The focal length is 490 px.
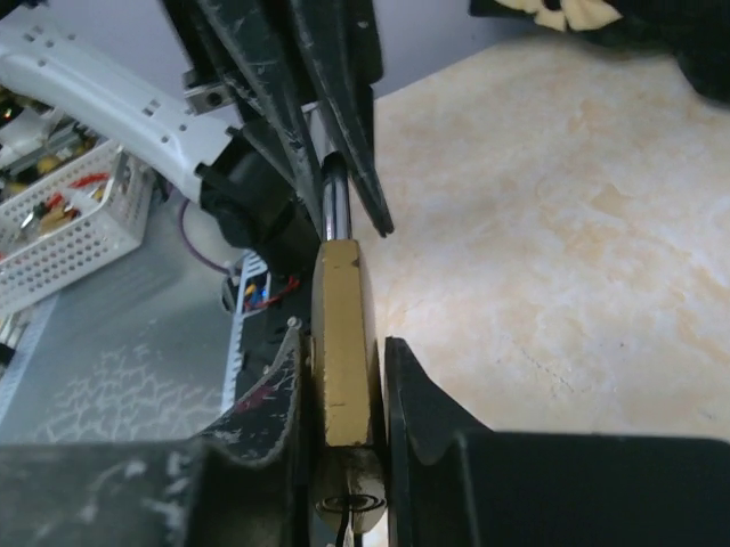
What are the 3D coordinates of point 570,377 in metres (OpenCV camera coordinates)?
(0.142, 0.072, 0.334)

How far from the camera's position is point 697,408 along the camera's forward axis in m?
0.288

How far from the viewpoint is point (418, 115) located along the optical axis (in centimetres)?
61.3

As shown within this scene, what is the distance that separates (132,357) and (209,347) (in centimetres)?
11.3

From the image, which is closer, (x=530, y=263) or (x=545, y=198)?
(x=530, y=263)

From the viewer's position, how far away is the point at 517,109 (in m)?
0.532

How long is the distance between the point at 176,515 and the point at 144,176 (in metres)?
0.835

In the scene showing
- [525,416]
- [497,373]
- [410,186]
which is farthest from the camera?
[410,186]

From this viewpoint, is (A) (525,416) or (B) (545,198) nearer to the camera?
(A) (525,416)

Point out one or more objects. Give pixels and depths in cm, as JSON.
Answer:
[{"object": "padlock", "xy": [342, 303], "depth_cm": 10.8}]

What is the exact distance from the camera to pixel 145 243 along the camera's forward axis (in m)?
0.715

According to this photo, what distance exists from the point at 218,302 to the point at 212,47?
16.53 inches

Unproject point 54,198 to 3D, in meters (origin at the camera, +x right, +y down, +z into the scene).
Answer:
(-0.522, -0.125, 0.833)

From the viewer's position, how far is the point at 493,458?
1.31 inches

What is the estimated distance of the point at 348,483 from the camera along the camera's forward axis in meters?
0.103

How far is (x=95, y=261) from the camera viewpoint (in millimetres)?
712

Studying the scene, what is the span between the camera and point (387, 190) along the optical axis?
1.802 feet

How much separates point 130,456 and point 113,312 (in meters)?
0.680
